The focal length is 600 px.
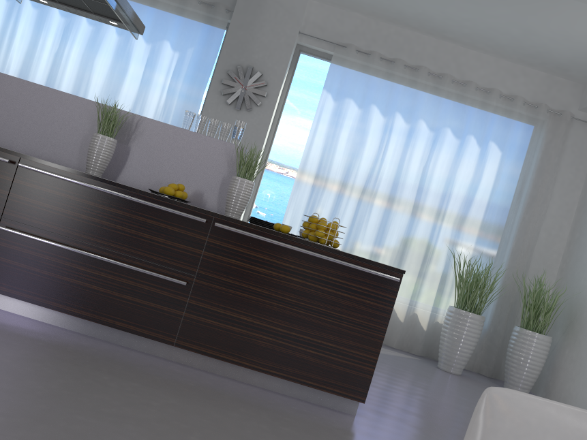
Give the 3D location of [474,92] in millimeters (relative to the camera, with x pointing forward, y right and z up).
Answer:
(6768, 2031, 1437)

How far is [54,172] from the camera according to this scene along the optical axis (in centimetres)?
332

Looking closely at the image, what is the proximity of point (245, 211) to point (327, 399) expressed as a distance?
12.5ft

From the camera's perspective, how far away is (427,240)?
22.0 feet

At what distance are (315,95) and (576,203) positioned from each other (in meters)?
3.22

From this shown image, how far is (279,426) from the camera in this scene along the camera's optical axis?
2.76 m

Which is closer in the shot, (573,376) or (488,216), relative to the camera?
(573,376)

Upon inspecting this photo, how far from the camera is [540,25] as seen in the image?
5784 mm

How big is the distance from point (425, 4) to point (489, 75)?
51.1 inches

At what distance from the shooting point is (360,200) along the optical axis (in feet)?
22.0

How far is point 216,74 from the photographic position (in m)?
6.71

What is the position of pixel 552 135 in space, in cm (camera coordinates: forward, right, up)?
(678, 293, 95)

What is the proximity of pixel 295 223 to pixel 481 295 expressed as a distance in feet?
6.95

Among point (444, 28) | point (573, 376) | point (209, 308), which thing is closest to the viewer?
point (209, 308)

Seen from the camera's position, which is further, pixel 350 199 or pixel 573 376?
pixel 350 199

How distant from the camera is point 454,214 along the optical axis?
6709 mm

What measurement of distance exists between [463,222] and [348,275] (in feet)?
12.5

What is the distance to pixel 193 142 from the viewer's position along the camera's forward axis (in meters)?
3.80

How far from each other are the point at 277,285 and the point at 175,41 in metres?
4.36

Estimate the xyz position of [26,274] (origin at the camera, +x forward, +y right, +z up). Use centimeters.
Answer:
(330, -145, -29)

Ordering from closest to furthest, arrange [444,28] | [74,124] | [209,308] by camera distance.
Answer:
[209,308], [74,124], [444,28]

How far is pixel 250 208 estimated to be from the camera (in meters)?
6.92

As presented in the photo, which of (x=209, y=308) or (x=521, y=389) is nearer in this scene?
(x=209, y=308)
